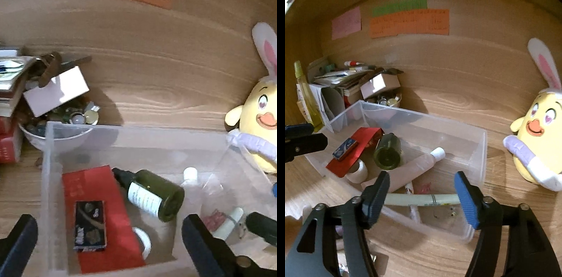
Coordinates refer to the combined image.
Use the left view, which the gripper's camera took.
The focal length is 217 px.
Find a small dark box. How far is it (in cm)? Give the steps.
Position in the image: (90, 230)
Edge pixels: (74, 226), (105, 226)
Apparent size = 105 - 74 = 31 px
Actual size ~ 2.7 cm
Depth = focal length * actual size / apparent size = 217 * 2.7 / 31 = 18.9 cm
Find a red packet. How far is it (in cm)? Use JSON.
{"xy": [120, 237], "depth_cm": 18.5}
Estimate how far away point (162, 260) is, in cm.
20.7
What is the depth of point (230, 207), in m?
0.26
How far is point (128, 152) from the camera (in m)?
0.26
